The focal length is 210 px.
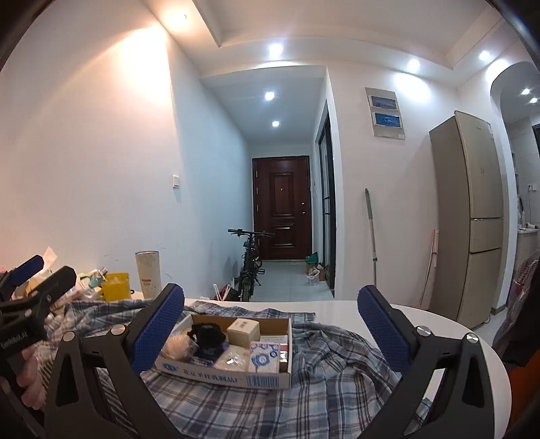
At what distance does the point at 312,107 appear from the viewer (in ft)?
8.066

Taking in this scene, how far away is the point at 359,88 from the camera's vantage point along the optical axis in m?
1.435

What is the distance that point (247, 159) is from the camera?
386.2 centimetres

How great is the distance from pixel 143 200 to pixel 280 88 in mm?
1920

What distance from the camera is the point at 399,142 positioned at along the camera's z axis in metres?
1.421

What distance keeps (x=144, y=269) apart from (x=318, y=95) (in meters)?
2.514

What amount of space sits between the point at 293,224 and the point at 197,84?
3245 millimetres

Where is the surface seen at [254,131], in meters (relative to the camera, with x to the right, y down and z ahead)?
(-0.262, -1.673, 3.438)

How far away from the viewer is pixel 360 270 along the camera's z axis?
151.6 centimetres

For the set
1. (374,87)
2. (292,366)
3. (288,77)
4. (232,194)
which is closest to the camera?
(292,366)

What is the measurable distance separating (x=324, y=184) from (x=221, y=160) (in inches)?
60.49

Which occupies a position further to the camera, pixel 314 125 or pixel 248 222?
pixel 248 222

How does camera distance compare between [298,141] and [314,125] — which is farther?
[298,141]

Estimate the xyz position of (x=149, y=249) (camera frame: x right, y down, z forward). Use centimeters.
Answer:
(-73.8, 14.8, 112.0)

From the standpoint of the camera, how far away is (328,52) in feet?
4.394

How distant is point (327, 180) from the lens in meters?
2.666

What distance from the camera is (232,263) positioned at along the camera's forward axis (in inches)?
111.65
